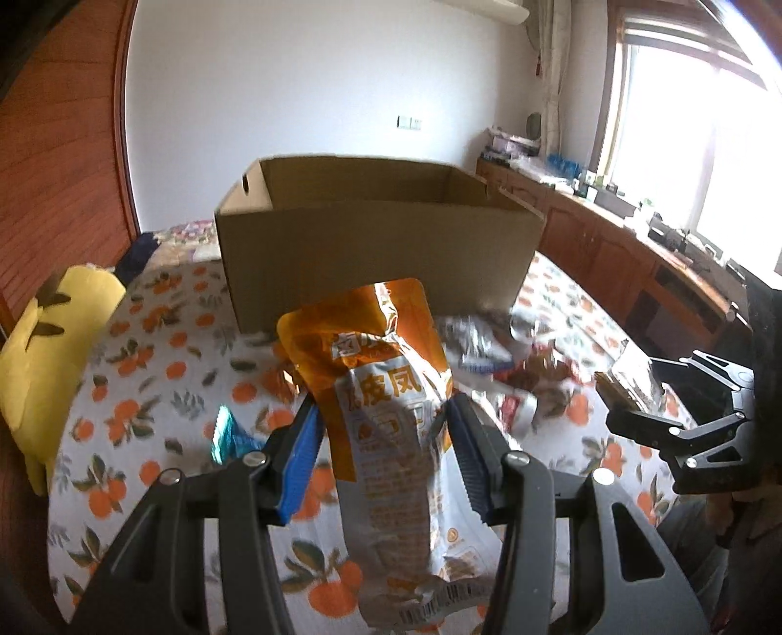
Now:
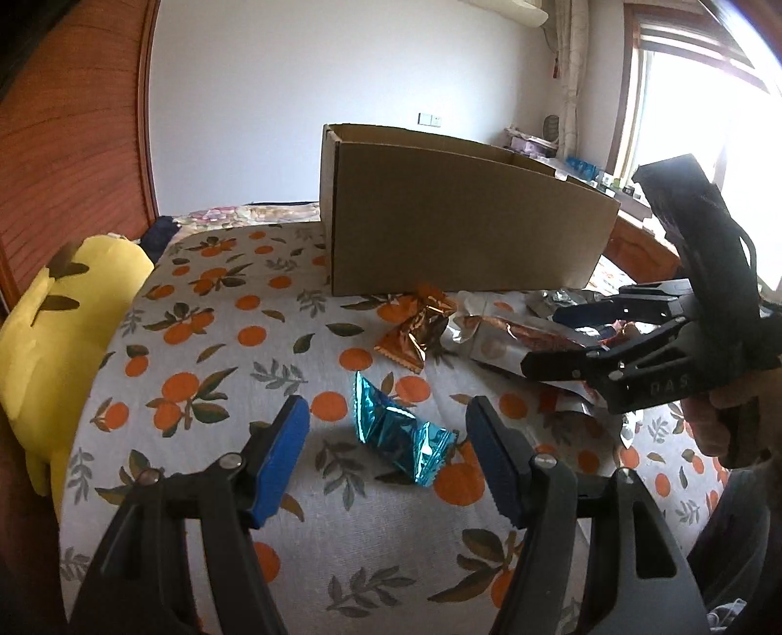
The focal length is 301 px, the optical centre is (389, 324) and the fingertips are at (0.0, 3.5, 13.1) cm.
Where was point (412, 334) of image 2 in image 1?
[287, 372]
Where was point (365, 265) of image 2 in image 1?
[261, 310]
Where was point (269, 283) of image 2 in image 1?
[197, 321]
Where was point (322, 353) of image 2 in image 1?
[221, 387]
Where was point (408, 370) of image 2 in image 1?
[281, 402]
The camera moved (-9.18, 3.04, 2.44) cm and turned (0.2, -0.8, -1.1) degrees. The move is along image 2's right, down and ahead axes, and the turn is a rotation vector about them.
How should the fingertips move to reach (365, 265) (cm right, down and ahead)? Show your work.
In image 1: (261, 310)
Lens distortion: too large to triangulate
Estimated depth ~ 22.8 cm
Right of the camera = (x - centre x) * depth / focal length = (365 - 389) * 22.8 / 301 = -1.8 cm
Down from the camera = (y - centre y) * depth / focal length = (265 - 324) * 22.8 / 301 = -4.5 cm
Offset = (right, down, depth) - fingertips = (-1.8, -4.5, 22.8) - (0.0, 3.5, 13.1) = (-1.8, -8.0, 9.7) cm
Between the fingers? no
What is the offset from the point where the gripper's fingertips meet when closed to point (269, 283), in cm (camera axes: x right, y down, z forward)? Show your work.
In image 1: (197, 321)
Lens distortion: too large to triangulate
Estimated depth ~ 24.5 cm
Right of the camera ~ -10.4 cm
Down from the camera ~ -3.5 cm
Offset = (right, down, depth) - fingertips = (-10.4, -3.5, 24.5) - (0.0, 3.5, 13.1) = (-10.4, -7.0, 11.4) cm
Between the fingers? no
